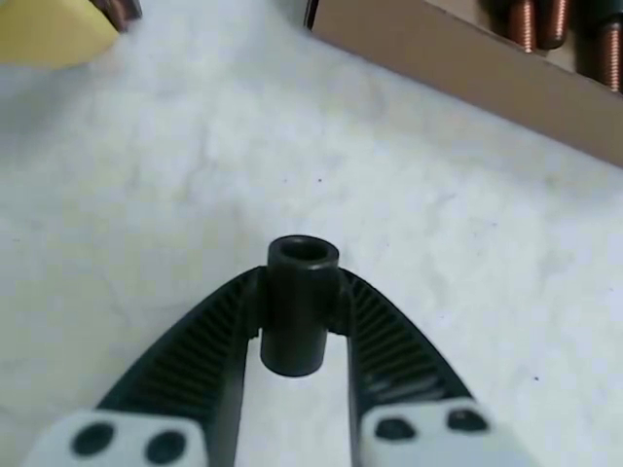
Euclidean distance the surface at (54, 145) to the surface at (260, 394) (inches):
4.8
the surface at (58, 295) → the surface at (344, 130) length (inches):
4.9
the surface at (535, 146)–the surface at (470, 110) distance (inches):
1.3
